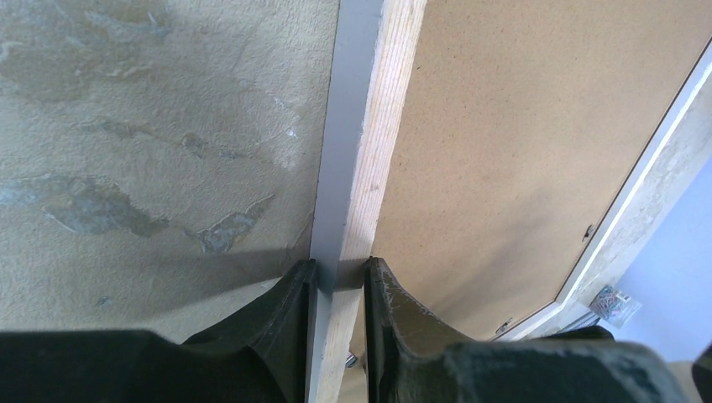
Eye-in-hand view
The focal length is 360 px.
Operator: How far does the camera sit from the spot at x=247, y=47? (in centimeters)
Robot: 9.6 centimeters
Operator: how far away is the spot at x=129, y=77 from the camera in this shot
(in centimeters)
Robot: 8.4 centimeters
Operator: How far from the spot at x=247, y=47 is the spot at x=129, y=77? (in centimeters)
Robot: 2.9 centimeters
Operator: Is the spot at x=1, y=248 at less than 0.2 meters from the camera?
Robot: yes
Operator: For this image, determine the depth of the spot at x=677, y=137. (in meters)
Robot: 0.404 meters
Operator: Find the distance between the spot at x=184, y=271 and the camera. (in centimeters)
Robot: 12.0 centimeters
